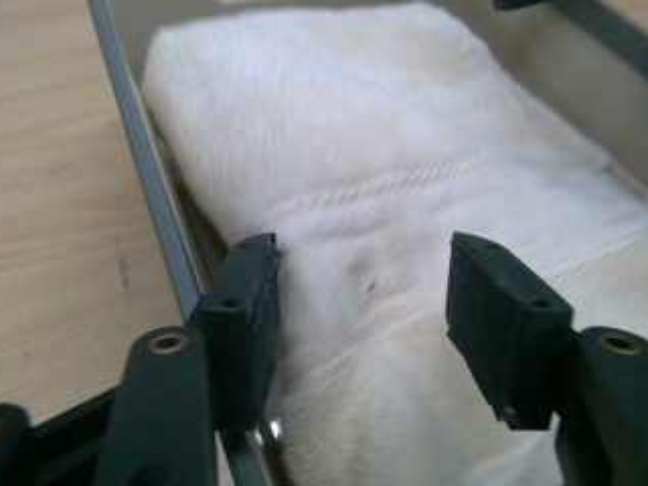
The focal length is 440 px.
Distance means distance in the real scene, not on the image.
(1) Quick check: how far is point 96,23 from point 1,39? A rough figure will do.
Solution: about 19 centimetres
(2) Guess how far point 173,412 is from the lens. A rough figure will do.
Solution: about 5 centimetres
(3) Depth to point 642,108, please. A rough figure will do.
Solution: about 18 centimetres
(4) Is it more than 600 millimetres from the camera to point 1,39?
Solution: no
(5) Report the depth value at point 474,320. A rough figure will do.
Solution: about 9 centimetres
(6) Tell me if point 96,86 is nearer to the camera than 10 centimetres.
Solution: no
